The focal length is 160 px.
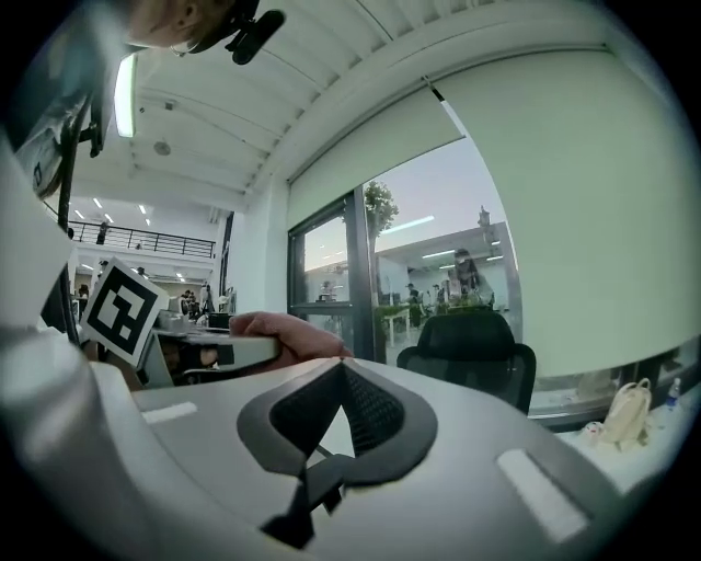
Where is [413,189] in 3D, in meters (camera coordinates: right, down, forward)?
(0.393, -0.526, 0.884)

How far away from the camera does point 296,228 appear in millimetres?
1668

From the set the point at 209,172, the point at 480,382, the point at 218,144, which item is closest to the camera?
the point at 480,382

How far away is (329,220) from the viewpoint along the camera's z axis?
141.3cm

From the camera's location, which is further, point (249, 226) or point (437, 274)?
point (249, 226)

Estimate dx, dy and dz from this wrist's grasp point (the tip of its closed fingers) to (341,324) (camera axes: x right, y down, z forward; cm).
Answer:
(-4.4, 32.5, 116.5)

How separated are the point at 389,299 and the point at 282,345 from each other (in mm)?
916

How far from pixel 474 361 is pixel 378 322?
2.086 ft

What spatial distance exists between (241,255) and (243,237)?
30.2 centimetres

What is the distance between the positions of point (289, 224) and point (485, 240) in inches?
68.78

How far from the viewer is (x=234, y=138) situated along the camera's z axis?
4.456 feet

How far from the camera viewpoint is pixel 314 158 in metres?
1.498

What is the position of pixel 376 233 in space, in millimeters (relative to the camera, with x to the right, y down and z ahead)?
(193, -291, 1090)

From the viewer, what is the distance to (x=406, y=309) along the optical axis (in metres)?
0.935

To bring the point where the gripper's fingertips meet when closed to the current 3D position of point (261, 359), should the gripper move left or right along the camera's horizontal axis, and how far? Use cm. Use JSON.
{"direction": "left", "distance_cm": 7.9}

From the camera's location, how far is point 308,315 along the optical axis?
5.217 feet

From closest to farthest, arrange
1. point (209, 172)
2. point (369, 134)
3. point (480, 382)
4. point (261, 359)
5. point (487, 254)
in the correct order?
1. point (261, 359)
2. point (480, 382)
3. point (487, 254)
4. point (369, 134)
5. point (209, 172)

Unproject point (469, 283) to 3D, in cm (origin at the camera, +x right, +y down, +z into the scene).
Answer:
(59.8, 3.1, 70.7)

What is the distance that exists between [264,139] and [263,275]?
1598mm

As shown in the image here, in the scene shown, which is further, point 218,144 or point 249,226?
point 249,226

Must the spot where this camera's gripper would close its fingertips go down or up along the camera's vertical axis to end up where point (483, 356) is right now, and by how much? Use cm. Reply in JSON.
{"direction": "down", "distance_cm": 23.1}

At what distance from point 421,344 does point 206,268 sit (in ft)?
26.906

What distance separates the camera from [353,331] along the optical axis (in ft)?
3.518

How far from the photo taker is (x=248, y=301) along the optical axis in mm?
1863

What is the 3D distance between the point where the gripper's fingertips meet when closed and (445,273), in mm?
863

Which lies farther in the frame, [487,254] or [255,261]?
[255,261]

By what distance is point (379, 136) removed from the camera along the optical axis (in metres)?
0.978
